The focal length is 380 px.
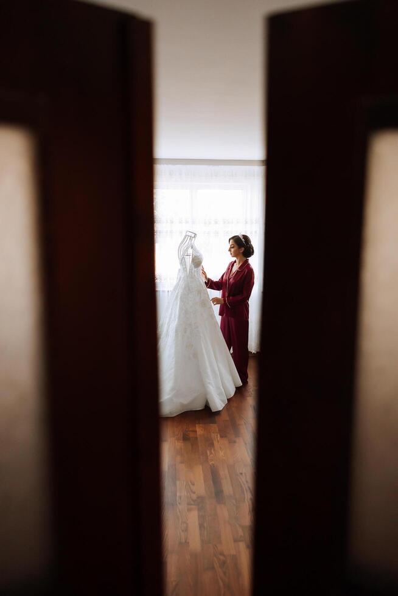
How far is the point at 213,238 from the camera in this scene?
514 centimetres

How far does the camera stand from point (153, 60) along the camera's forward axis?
85 centimetres

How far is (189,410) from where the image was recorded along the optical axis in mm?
3404

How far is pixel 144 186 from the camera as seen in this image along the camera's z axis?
86 centimetres

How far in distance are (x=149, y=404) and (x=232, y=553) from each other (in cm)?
138

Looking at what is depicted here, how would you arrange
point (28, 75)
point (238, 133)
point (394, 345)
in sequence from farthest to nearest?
1. point (238, 133)
2. point (394, 345)
3. point (28, 75)

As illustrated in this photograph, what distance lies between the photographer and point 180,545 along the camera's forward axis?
1.91 m

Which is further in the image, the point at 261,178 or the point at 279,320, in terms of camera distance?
the point at 261,178

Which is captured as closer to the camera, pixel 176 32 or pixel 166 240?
pixel 176 32

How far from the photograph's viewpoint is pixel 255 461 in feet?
3.22

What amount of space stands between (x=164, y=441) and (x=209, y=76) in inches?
98.7

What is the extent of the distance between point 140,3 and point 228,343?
3104mm

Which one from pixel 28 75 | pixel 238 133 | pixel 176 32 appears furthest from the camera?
pixel 238 133

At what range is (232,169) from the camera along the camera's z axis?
16.6 feet

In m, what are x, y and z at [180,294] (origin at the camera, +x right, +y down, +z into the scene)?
(-0.17, -0.03, 3.44)

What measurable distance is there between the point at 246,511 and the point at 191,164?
4133 millimetres

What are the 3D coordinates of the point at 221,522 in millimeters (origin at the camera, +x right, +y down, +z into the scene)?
(123, 1214, 2062)

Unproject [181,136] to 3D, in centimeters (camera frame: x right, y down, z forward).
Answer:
(-17, -160, 378)

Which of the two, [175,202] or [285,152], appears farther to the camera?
[175,202]

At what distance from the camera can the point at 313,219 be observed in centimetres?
85

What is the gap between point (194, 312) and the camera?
342 centimetres

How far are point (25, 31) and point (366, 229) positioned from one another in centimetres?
80

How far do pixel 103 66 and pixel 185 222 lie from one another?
436 centimetres
